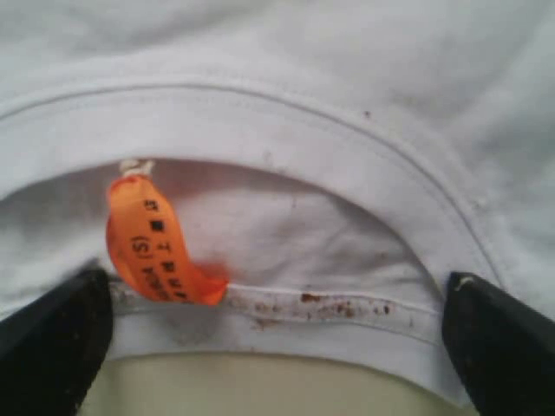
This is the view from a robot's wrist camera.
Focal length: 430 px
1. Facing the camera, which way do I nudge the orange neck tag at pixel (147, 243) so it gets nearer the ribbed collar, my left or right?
Left.
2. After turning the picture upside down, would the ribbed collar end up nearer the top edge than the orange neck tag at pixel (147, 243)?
No.
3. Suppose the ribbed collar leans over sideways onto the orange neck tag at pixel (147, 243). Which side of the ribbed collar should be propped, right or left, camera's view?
Left.
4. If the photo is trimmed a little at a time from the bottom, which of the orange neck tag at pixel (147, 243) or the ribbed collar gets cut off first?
The orange neck tag.
